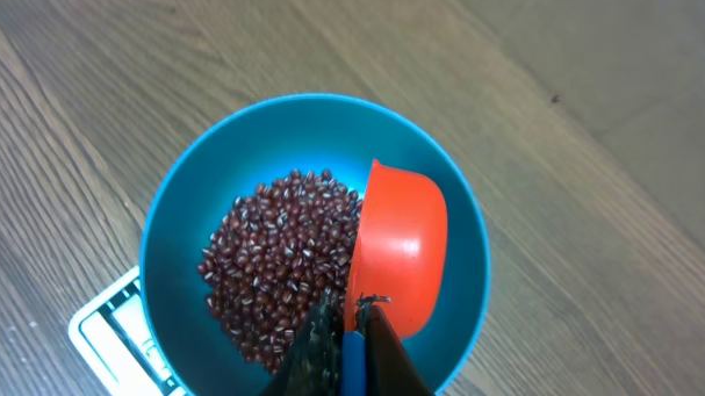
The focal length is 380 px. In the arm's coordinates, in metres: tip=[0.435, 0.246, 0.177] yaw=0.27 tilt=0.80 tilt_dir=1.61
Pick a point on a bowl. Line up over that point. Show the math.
Bowl: at (175, 229)
Going straight down, the gripper lands at: (306, 321)
Gap right in the image: about -0.070 m
Gap up in the image: about 0.043 m
Image right, in the arm's axes = (cos(yaw), sin(yaw)) = (cos(0.27), sin(0.27)) = (0.964, 0.267)
Image up, in the arm's axes = (-sin(yaw), cos(yaw)) = (-0.267, 0.964)
Move = gap right * image right + gap up * image up = -0.070 * (0.964, 0.267) + 0.043 * (-0.267, 0.964) = (-0.079, 0.023) m
Goal = tip + move = (0.435, 0.246) + (-0.079, 0.023) = (0.356, 0.269) m
Length of the move = sqrt((-0.079)^2 + 0.023^2) = 0.082 m
Lined up before the move (within 0.02 m)? 0.082 >= 0.02, so no
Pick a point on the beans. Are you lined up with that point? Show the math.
Beans: at (274, 263)
Going straight down, the gripper lands at: (306, 321)
Gap right in the image: about -0.020 m
Gap up in the image: about 0.032 m
Image right, in the arm's axes = (cos(yaw), sin(yaw)) = (cos(0.27), sin(0.27)) = (0.964, 0.267)
Image up, in the arm's axes = (-sin(yaw), cos(yaw)) = (-0.267, 0.964)
Move = gap right * image right + gap up * image up = -0.020 * (0.964, 0.267) + 0.032 * (-0.267, 0.964) = (-0.028, 0.026) m
Goal = tip + move = (0.435, 0.246) + (-0.028, 0.026) = (0.407, 0.272) m
Length of the move = sqrt((-0.028)^2 + 0.026^2) = 0.038 m
Lined up (within 0.02 m)? 0.038 >= 0.02, so no
